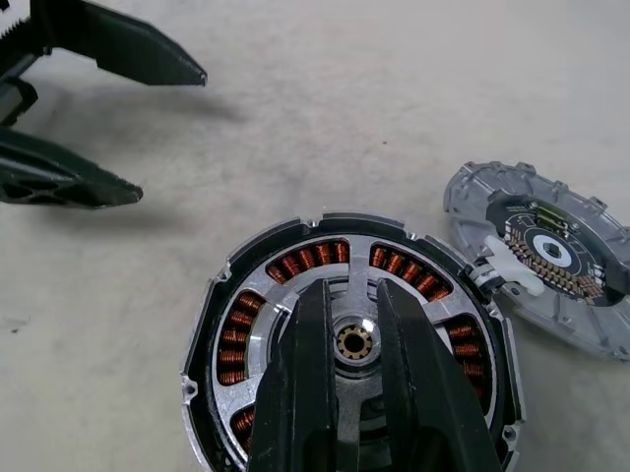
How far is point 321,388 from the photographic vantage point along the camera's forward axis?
0.064 m

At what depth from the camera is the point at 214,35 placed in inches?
9.32

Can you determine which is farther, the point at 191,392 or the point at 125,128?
the point at 125,128

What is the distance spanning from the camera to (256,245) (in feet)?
0.377

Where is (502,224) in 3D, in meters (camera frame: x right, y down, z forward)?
(0.070, -0.004, 0.140)

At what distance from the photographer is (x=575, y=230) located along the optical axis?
0.145 meters

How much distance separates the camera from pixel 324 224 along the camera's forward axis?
11.9 cm

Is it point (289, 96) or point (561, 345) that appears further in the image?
point (289, 96)

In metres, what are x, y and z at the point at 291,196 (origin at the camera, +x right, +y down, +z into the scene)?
(-0.007, -0.017, 0.164)

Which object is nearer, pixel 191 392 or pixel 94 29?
pixel 191 392

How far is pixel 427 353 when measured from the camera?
0.071 meters

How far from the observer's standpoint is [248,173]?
17.1 cm

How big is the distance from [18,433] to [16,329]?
0.109ft

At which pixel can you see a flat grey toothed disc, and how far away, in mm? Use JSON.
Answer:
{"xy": [552, 250], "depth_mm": 137}

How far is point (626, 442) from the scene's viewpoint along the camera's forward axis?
0.363ft

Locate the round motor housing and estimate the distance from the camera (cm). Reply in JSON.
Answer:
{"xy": [259, 339], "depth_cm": 9.9}

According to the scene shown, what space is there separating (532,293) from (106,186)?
134 millimetres

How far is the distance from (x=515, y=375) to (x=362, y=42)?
8.43 inches

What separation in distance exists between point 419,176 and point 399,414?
0.125m
